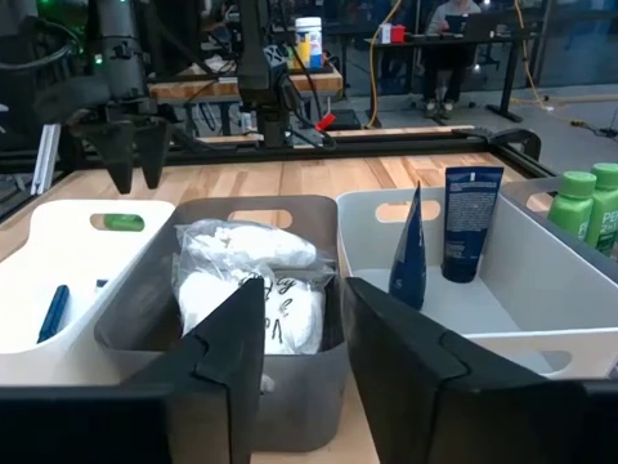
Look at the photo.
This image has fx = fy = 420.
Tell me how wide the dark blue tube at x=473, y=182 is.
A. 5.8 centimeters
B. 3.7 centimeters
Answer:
B.
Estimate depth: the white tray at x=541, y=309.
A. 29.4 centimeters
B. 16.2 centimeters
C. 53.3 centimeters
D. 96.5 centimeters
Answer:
A.
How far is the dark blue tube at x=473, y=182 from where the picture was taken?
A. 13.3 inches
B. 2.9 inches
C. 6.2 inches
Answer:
A.
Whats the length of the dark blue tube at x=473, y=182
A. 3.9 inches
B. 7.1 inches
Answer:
A.
